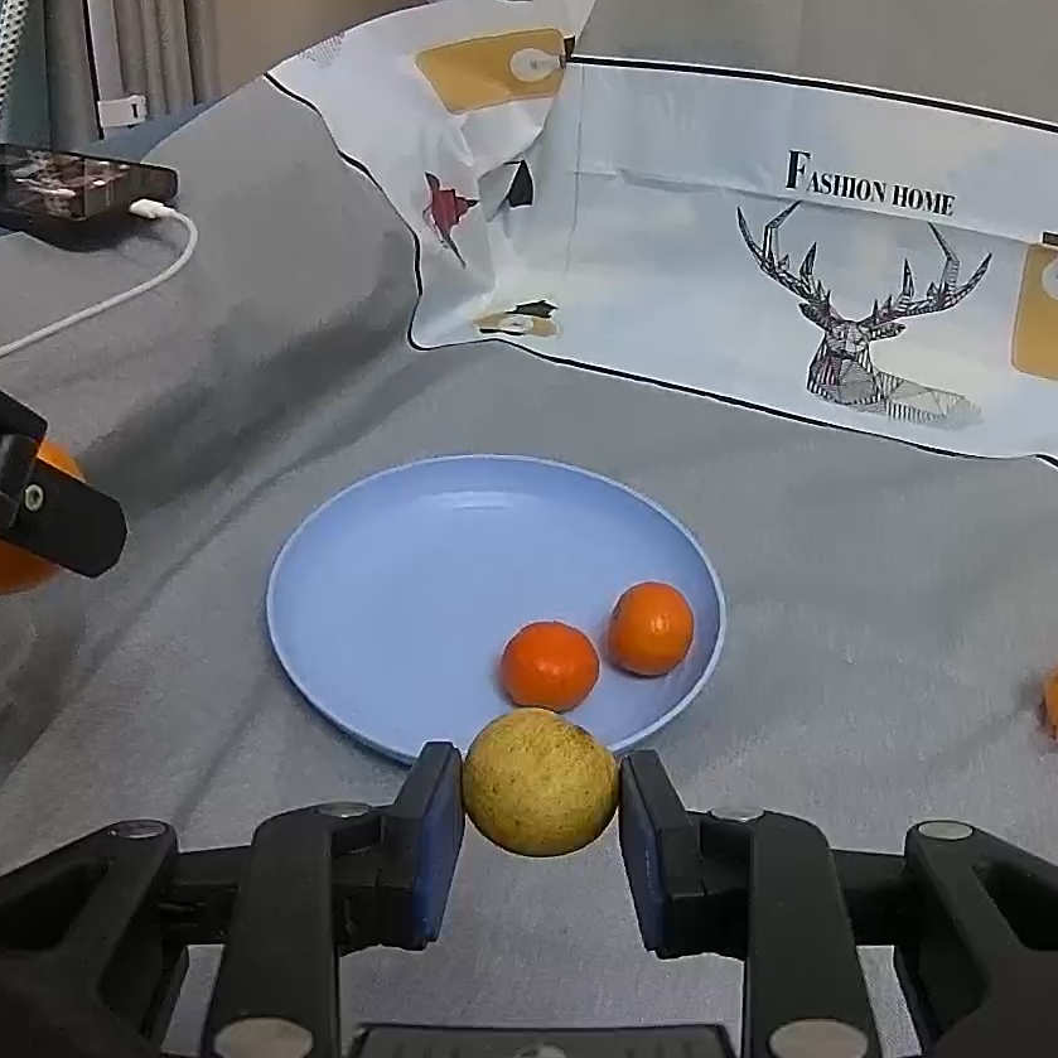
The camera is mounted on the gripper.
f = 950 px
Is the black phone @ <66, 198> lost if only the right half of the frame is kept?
yes

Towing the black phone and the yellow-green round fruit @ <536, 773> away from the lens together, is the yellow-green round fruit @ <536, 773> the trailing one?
yes

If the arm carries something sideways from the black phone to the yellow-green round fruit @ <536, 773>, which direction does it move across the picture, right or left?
right

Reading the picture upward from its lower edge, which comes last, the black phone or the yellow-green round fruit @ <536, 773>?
the black phone

